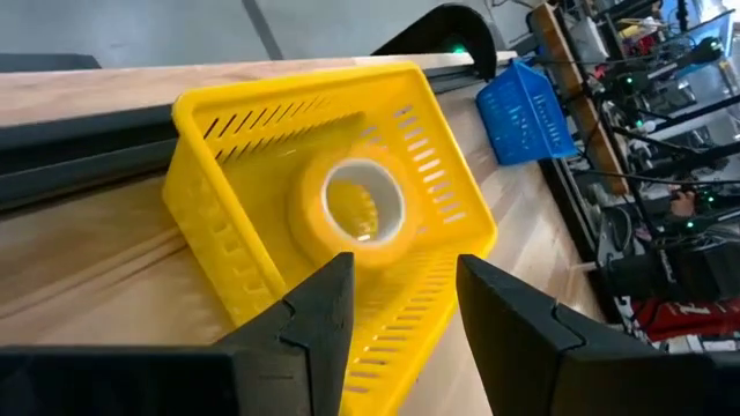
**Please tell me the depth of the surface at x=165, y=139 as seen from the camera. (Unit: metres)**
0.137 metres

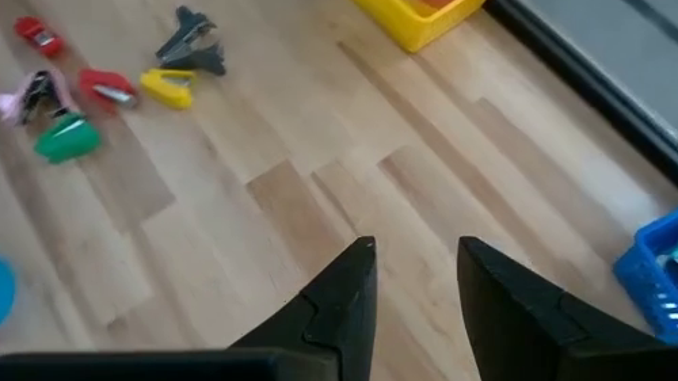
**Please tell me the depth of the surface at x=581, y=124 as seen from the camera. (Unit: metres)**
0.353 metres

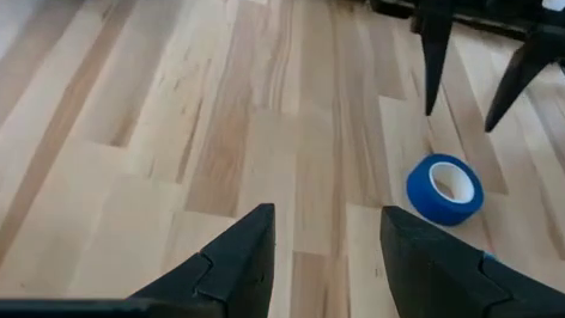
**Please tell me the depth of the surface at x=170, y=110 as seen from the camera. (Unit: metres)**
0.334 metres

